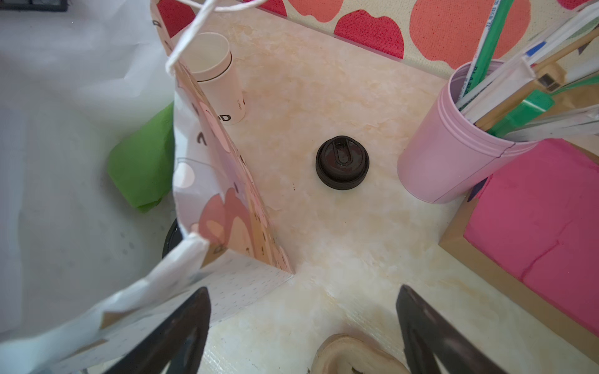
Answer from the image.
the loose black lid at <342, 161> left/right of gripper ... Right
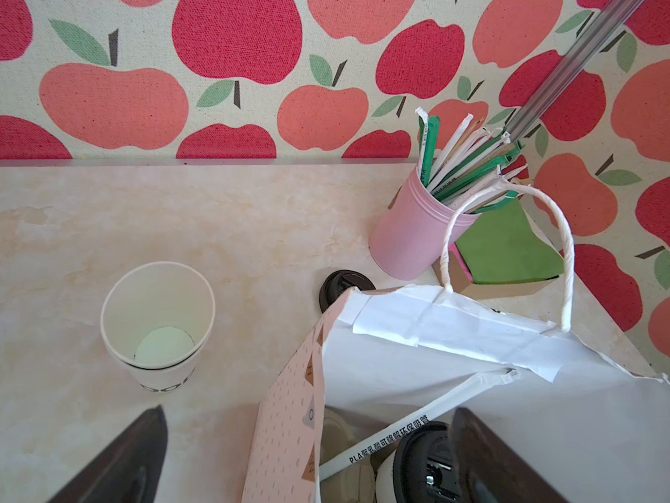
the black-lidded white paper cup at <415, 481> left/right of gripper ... Right
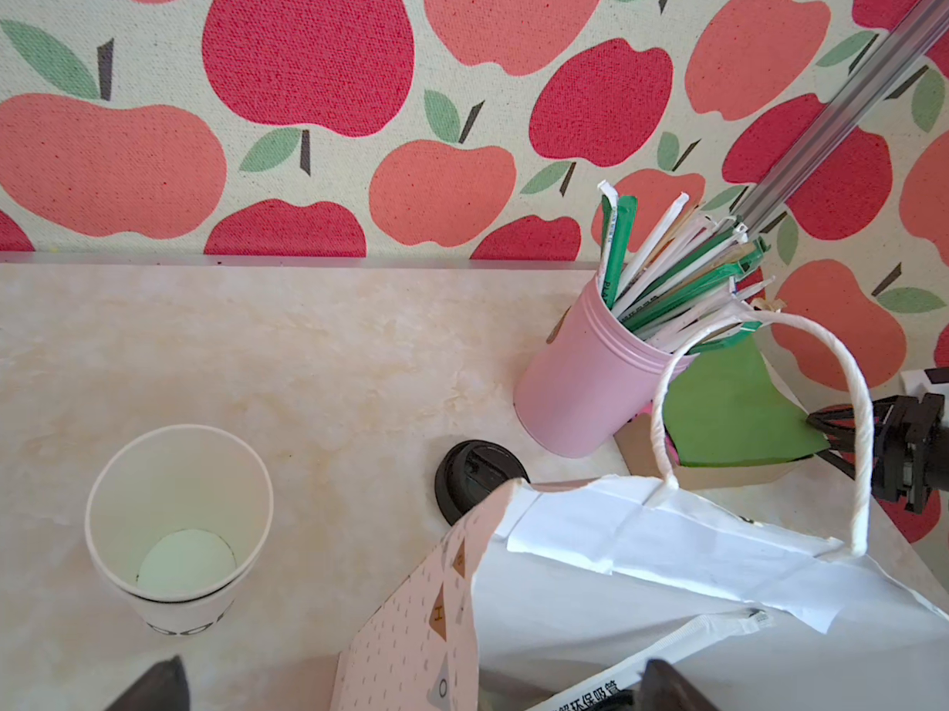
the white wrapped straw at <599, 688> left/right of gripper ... Right
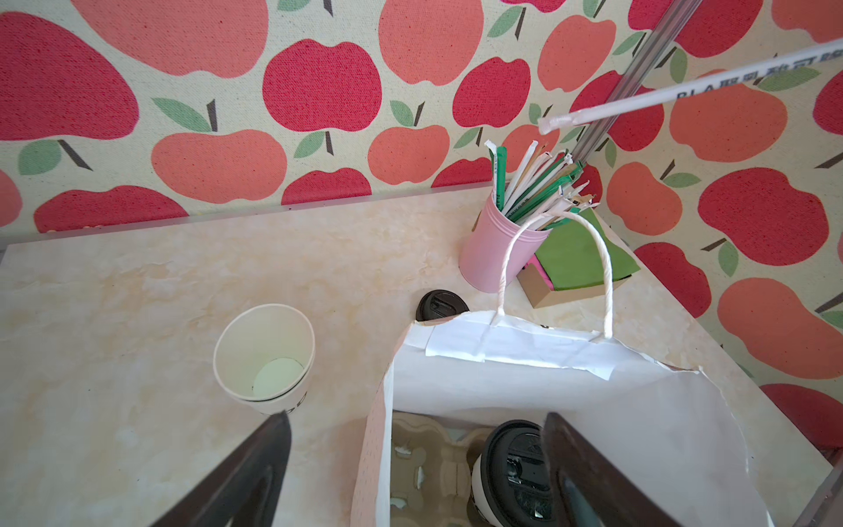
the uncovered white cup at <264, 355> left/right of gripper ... Left
